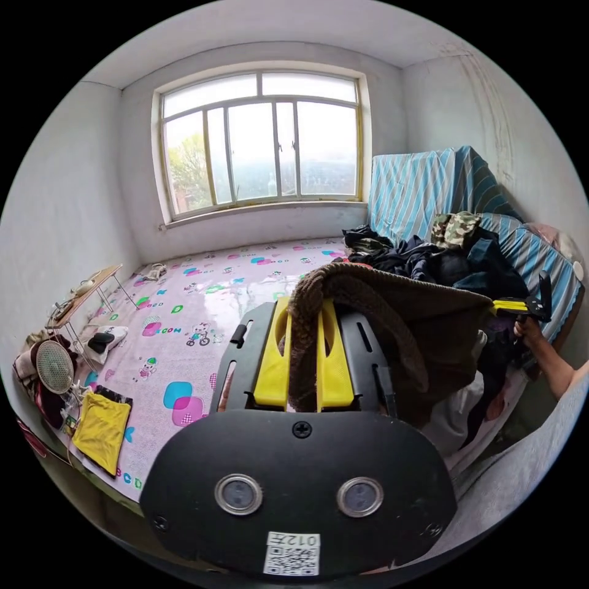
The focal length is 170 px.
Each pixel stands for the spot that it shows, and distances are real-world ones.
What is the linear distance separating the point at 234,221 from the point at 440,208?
6.584 feet

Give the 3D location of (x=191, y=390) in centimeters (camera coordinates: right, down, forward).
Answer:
(-47.1, 40.0, 60.9)

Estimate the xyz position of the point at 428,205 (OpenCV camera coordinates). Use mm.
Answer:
(941, -682, 929)

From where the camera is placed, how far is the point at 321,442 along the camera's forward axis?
0.043m

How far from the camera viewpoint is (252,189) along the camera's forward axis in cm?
180.8

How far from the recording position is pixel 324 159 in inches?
66.28

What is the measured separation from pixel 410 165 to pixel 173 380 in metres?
2.152

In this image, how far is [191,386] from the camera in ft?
2.055

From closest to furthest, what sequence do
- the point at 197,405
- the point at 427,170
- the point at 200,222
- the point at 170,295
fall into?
the point at 197,405, the point at 427,170, the point at 170,295, the point at 200,222

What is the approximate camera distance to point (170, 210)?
170.8 centimetres

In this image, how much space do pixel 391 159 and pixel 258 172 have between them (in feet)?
4.794

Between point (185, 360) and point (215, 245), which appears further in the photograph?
point (215, 245)

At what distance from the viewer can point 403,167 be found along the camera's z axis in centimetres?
107.3

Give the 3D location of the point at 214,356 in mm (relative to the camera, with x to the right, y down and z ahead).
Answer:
(-413, 280, 756)

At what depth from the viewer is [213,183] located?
165.3 cm

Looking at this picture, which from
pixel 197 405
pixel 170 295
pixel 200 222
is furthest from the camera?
pixel 200 222

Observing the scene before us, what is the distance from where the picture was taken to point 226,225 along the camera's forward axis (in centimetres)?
182.6

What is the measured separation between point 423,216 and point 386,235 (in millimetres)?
541

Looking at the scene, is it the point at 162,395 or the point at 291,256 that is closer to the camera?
the point at 162,395

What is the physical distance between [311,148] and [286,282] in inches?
67.24

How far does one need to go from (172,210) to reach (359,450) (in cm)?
266.1

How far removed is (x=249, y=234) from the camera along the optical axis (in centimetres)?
194.2
